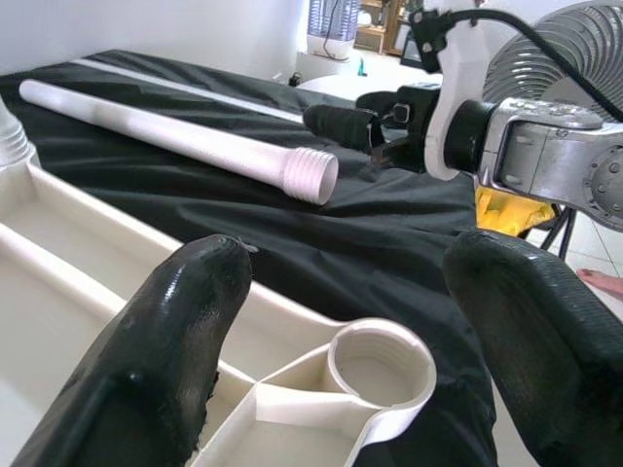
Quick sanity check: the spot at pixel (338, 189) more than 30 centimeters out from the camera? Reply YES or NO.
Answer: YES.
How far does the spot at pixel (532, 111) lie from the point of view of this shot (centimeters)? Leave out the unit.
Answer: 23.8
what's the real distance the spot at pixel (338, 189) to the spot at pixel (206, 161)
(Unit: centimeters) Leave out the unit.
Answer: 13.2
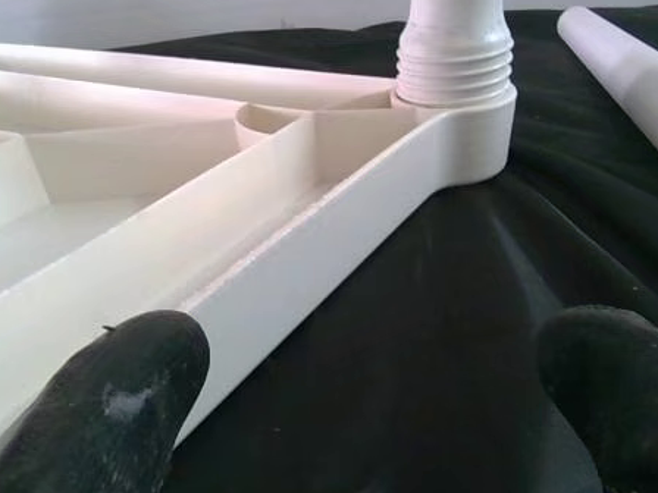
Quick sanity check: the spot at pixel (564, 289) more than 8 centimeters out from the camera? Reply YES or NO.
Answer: YES.
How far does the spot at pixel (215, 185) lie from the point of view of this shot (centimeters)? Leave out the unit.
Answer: 21.0
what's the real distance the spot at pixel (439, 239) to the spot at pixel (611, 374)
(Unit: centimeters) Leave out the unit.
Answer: 15.2
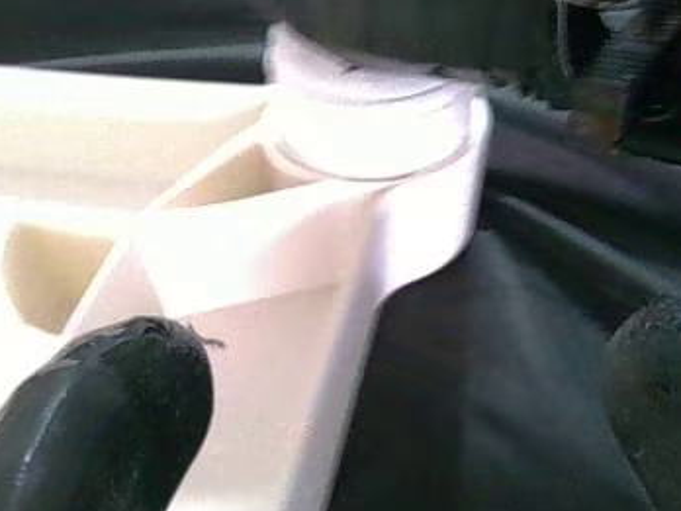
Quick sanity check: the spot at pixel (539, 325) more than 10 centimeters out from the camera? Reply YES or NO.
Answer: YES.
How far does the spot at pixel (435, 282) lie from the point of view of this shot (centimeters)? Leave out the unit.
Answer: 21.4
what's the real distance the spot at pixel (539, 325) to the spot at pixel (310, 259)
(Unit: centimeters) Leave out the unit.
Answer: 6.0
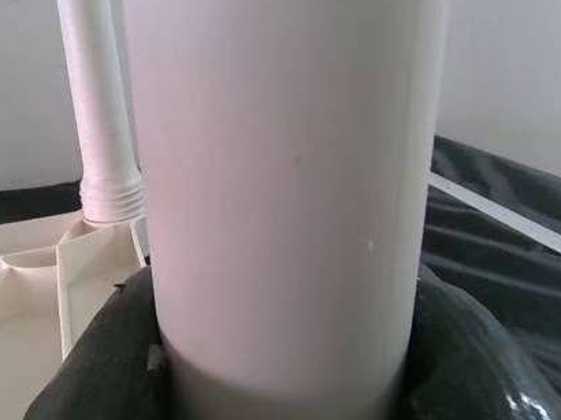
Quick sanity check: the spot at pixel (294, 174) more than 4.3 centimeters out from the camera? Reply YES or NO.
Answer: YES.
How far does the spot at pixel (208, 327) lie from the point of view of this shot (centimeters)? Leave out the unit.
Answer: 6.5
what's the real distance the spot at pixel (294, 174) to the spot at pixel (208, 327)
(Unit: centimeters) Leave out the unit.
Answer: 2.1
